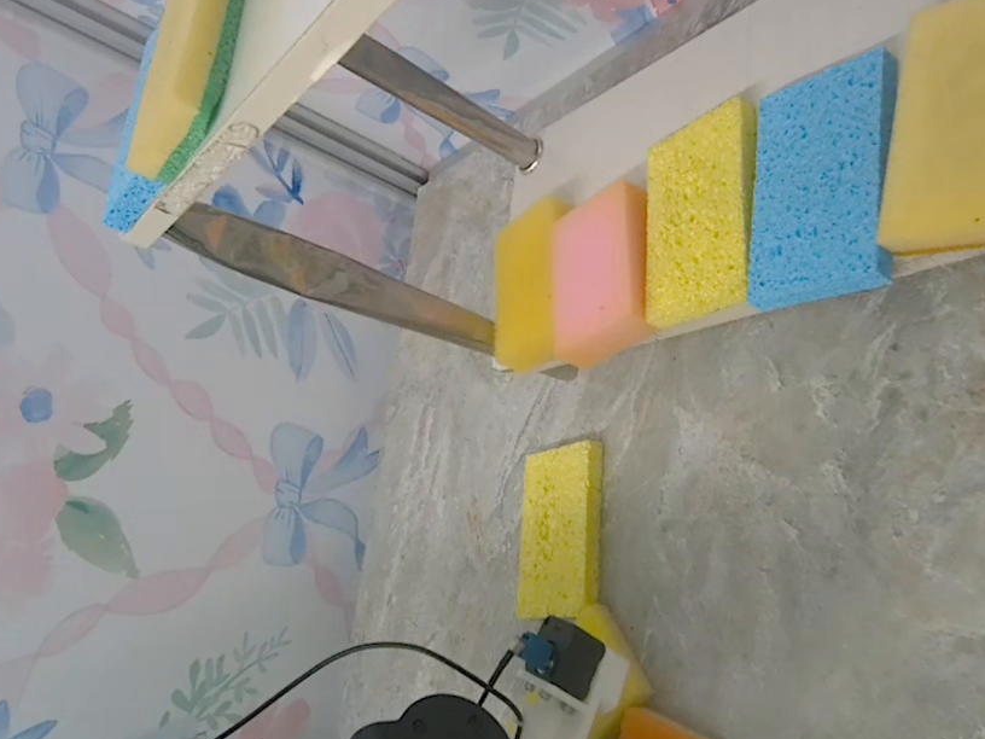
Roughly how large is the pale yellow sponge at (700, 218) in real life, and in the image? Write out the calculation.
Real size ≈ 12.6 cm
Opposite edges: (698, 317), (703, 116)
Apparent size = √((703 - 698)² + (317 - 116)²) = 201 px
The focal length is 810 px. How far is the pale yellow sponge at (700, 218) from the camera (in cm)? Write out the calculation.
Depth = focal length × real size / apparent size = 810 × 12.6 / 201 = 50.8 cm
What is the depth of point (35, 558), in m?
0.71
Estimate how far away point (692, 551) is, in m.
0.53
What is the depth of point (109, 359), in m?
0.79
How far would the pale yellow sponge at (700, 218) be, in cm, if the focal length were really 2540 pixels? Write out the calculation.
Depth = focal length × real size / apparent size = 2540 × 12.6 / 201 = 159.2 cm
